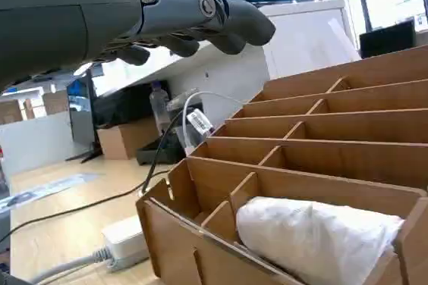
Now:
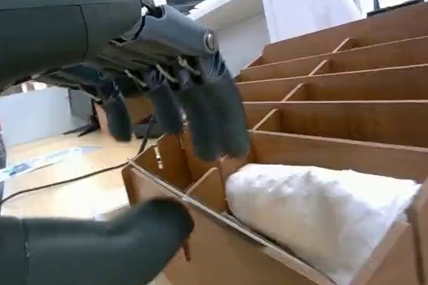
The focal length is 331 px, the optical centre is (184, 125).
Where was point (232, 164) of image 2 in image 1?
[241, 198]
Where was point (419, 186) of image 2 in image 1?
[402, 221]
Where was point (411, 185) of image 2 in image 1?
[396, 220]
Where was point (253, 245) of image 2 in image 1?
[265, 274]
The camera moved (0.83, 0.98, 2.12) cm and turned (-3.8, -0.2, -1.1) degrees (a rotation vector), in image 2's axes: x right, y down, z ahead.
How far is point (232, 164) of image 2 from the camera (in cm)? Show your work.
Match in image 1: (241, 198)
Lens distortion: small
With the camera's turn undone = (241, 198) rotated by (3.8, 0.2, 1.1) degrees = (240, 176)
Parallax in y = 176 - 164 = 12 px
Pixels from centre = 176 - 125 = 51 px
Depth = (focal length * move down - pixels from centre * move ahead) / parallax = (331 * 0.98 - 51 * 2.12) / 12 = (324.38 - 108.12) / 12 = 216.26 / 12 = 18.0 cm
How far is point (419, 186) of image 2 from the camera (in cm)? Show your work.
Match in image 1: (402, 221)
Lens distortion: small
With the camera's turn undone = (402, 221) rotated by (3.8, 0.2, 1.1) degrees = (398, 202)
Parallax in x = 398 - 419 = -21 px
Pixels from centre = 398 - 184 = 214 px
Depth = (focal length * move right - pixels from centre * move ahead) / parallax = (331 * 0.83 - 214 * 2.12) / (-21) = (274.73 - 453.68) / (-21) = -178.95 / (-21) = 8.5 cm
